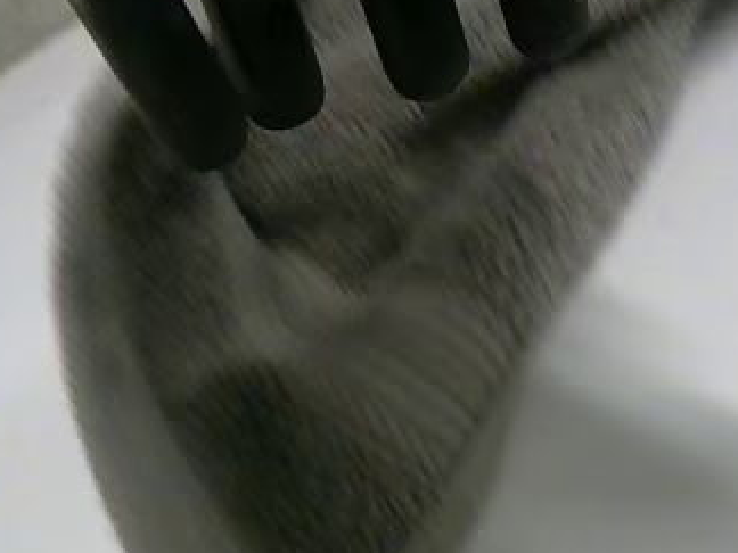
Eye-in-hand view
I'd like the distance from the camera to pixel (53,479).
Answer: 25.4 cm
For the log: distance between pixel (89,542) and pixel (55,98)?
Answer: 37.3 cm
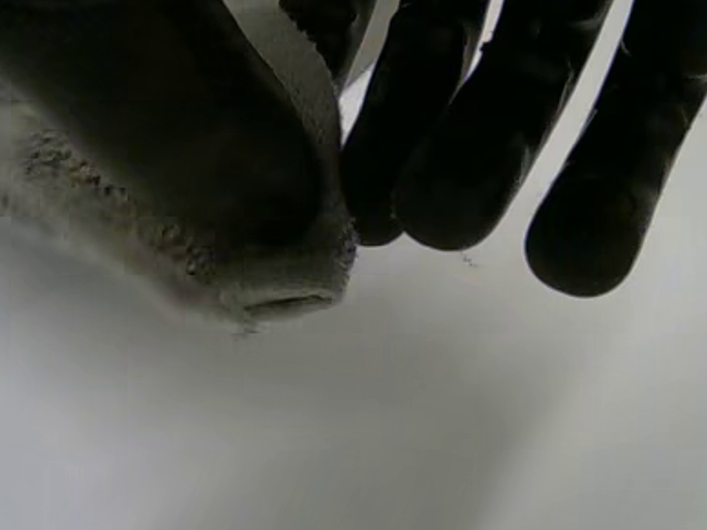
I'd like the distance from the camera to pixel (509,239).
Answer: 29.1 cm
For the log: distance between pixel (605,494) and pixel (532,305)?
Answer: 7.4 cm
